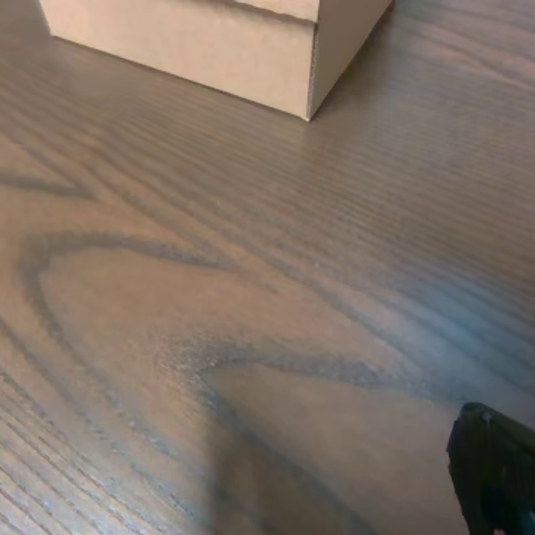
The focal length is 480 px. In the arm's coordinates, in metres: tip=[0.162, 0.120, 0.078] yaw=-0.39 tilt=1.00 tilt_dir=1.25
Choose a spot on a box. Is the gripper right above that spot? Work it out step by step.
Box: pixel (265, 49)
Spot straight below the gripper: (237, 498)
Offset right in the image ~ 0.021 m
Offset up in the image ~ 0.191 m
Image right, in the arm's axes = (cos(yaw), sin(yaw)) = (cos(-0.39), sin(-0.39)) = (0.925, -0.380)
Image up, in the arm's axes = (-sin(yaw), cos(yaw)) = (0.380, 0.925)
Move = offset right * image right + offset up * image up = 0.021 * (0.925, -0.380) + 0.191 * (0.380, 0.925) = (0.092, 0.169) m
Goal = tip + move = (0.162, 0.120) + (0.092, 0.169) = (0.254, 0.289) m
Length of the move = sqrt(0.092**2 + 0.169**2) = 0.192 m
Lined up (within 0.02 m)? 0.192 >= 0.02, so no
